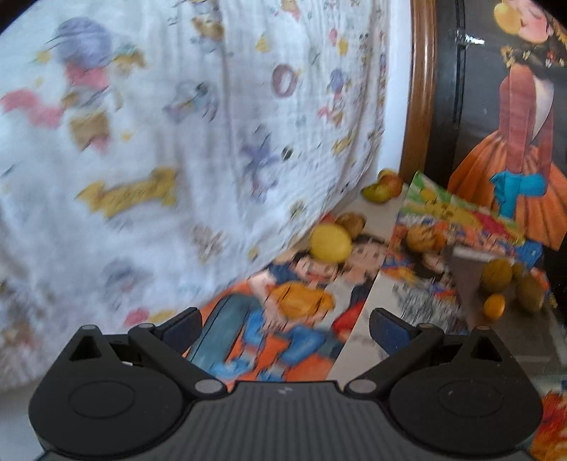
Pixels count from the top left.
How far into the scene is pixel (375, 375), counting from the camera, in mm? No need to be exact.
63 mm

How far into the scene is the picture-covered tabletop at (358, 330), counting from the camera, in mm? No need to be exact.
265 mm

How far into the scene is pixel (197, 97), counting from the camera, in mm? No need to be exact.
154 mm

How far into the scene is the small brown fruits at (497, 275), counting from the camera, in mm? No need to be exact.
298 mm

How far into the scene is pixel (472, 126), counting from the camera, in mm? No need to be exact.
668 mm

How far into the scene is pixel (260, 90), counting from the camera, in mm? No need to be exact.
196 mm

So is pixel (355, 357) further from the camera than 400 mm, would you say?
no

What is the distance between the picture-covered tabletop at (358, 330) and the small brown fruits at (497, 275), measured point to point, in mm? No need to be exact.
247 mm

